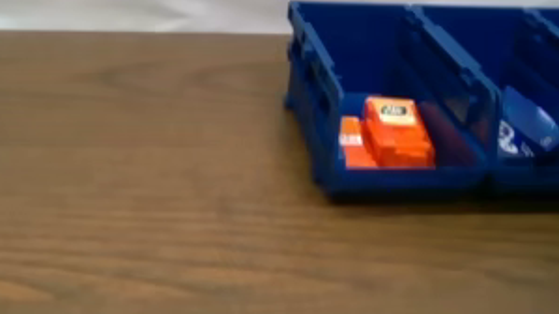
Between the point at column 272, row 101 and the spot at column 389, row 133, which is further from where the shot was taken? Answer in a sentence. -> I'd go with the point at column 272, row 101.
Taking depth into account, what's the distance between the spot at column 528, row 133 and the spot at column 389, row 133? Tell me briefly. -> 99 millimeters
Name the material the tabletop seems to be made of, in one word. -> Wood
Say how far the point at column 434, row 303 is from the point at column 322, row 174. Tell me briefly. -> ~106 millimeters
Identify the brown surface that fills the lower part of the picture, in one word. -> Table
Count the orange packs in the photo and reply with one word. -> Two
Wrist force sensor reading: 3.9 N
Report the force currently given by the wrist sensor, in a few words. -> 3.9 N
